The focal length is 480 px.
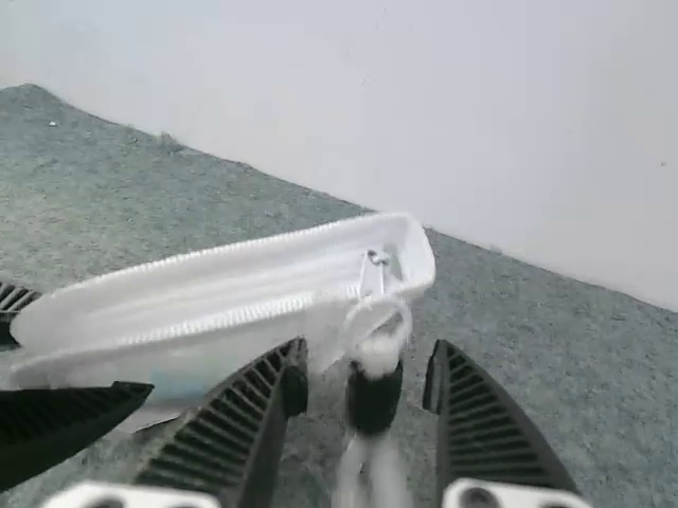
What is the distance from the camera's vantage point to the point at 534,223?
0.462 m

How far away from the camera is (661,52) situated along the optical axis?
335mm

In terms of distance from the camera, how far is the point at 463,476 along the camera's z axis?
0.081 meters

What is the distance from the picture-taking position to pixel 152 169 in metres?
0.519

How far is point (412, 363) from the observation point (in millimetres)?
366

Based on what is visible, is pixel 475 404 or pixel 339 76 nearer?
pixel 475 404

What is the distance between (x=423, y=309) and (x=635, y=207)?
0.200 m

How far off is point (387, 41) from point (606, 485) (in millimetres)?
376

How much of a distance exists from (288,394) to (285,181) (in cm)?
44.0

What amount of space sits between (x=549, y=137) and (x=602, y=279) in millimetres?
156

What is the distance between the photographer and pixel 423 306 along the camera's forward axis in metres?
0.412

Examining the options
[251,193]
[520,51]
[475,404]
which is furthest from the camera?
[251,193]

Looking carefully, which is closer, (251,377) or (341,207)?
(251,377)

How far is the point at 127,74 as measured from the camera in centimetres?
55.2

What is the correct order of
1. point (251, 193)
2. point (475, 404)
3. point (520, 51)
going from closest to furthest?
point (475, 404) < point (520, 51) < point (251, 193)

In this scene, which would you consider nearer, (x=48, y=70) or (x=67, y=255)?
(x=67, y=255)

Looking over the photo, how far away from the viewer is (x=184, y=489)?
0.250 feet

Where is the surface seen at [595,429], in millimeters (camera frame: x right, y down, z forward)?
(173, 123, 336)

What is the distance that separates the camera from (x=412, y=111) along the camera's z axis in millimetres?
448

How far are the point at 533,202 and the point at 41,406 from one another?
41.7 cm

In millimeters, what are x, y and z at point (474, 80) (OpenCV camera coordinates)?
(106, -148, 407)

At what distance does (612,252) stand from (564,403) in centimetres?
16.9

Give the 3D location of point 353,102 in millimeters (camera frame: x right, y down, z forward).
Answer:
(4, -149, 467)
